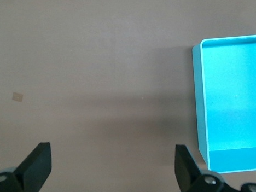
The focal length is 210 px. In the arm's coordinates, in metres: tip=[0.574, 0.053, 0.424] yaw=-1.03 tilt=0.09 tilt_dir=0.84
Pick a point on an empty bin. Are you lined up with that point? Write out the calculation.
Empty bin: at (200, 104)
Where the gripper would land: (127, 89)
Offset right in the picture: about 0.184 m
Offset up in the picture: about -0.034 m
Picture right, in the arm's axes = (cos(yaw), sin(yaw)) = (cos(-1.03), sin(-1.03)) = (0.515, -0.857)
Picture up, in the arm's axes = (-sin(yaw), cos(yaw)) = (0.857, 0.515)
Move = offset right * picture right + offset up * picture up = 0.184 * (0.515, -0.857) + (-0.034) * (0.857, 0.515) = (0.066, -0.175) m
Target = tip + move = (0.574, 0.053) + (0.066, -0.175) = (0.640, -0.122) m
Distance to move = sqrt(0.066^2 + (-0.175)^2) = 0.187 m
Lined up (within 0.02 m)? 0.187 >= 0.02, so no
